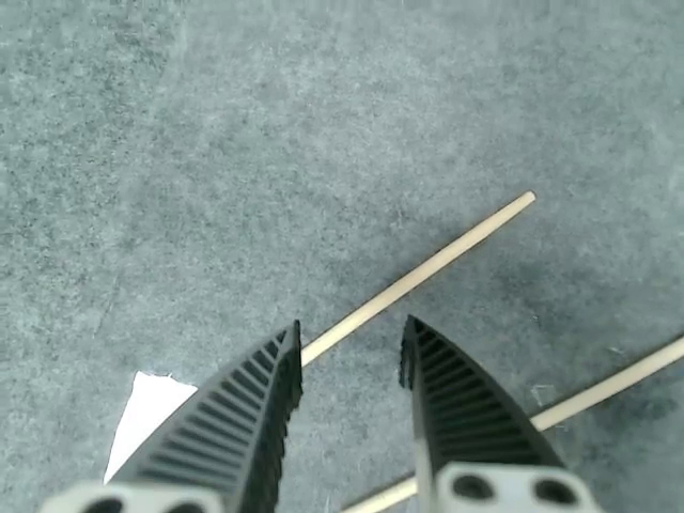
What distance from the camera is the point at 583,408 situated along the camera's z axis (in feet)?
0.606

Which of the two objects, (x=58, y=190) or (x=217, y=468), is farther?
(x=58, y=190)

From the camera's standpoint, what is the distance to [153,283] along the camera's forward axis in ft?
0.632

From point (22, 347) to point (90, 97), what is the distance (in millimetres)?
104

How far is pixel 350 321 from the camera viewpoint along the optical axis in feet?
0.620

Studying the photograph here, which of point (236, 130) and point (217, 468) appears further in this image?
point (236, 130)

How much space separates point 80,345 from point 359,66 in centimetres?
15.8

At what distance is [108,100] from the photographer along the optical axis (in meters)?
0.198

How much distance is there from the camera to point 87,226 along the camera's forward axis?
0.640 ft

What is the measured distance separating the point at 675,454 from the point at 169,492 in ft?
0.637

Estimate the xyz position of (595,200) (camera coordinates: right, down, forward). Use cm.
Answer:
(10.1, -2.2, 19.1)

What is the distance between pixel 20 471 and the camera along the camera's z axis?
7.43 inches

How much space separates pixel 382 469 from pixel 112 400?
108mm

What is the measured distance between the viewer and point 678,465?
184 millimetres

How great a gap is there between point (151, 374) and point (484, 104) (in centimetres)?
17.1

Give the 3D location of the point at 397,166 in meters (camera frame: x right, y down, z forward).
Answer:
(0.023, -0.037, 0.194)

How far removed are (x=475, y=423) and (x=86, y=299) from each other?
16.5cm

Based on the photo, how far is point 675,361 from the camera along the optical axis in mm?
187

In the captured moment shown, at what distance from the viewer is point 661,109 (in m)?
0.195

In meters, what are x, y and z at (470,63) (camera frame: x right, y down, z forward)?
(0.053, -0.078, 0.196)
